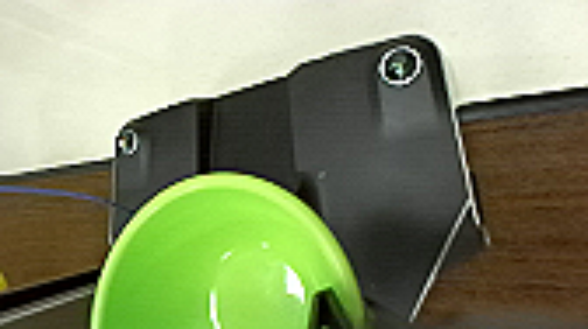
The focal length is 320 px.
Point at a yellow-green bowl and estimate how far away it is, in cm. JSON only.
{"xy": [218, 264], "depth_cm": 17.4}
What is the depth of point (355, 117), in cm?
46.1
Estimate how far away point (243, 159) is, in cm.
58.1
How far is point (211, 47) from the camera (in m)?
0.890
